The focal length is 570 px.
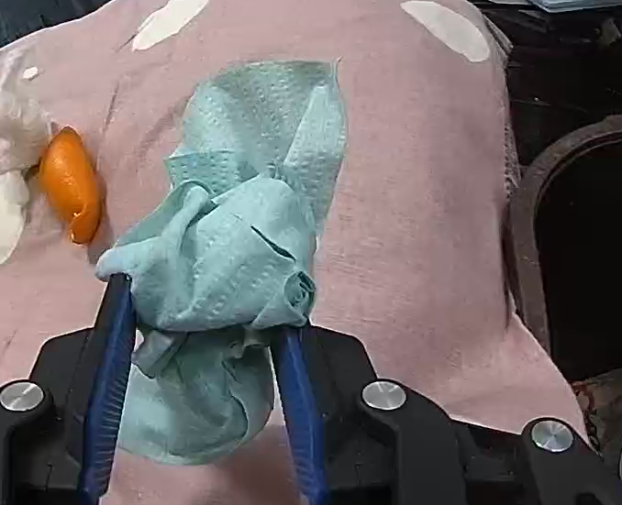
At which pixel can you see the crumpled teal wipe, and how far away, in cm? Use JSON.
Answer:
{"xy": [238, 239], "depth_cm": 10.6}

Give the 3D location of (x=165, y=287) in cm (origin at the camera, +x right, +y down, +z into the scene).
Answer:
(-2.8, 0.7, 10.8)

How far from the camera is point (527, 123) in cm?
74.6

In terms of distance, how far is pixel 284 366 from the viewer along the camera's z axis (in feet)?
0.33

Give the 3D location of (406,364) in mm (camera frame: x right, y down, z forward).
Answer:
(33, 38, 186)

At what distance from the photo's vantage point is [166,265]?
109 mm

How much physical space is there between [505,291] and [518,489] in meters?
0.18

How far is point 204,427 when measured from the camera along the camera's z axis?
0.383ft

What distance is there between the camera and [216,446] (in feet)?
0.39

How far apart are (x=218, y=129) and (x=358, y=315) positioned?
0.289 ft

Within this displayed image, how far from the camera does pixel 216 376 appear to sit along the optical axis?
0.12 meters

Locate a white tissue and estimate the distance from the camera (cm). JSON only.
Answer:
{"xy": [17, 120], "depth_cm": 29.0}

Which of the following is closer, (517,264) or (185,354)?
(185,354)

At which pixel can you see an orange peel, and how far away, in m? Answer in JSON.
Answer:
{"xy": [72, 184], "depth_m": 0.287}

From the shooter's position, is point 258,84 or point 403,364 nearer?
point 258,84

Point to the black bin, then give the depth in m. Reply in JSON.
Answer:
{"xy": [527, 221], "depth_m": 0.254}

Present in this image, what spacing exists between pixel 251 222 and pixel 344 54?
196 millimetres

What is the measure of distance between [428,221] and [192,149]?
121mm

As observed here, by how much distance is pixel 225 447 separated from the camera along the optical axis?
118 mm

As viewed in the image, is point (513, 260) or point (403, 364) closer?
point (403, 364)

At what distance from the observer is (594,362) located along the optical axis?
43.9 centimetres
